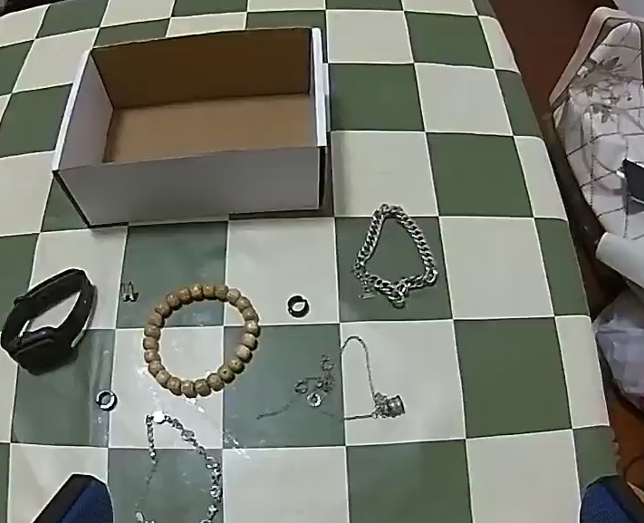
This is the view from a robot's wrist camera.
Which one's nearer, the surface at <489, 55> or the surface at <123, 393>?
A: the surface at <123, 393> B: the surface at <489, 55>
A
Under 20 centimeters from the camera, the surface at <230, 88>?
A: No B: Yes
A
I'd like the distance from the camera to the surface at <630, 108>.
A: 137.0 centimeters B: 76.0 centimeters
B
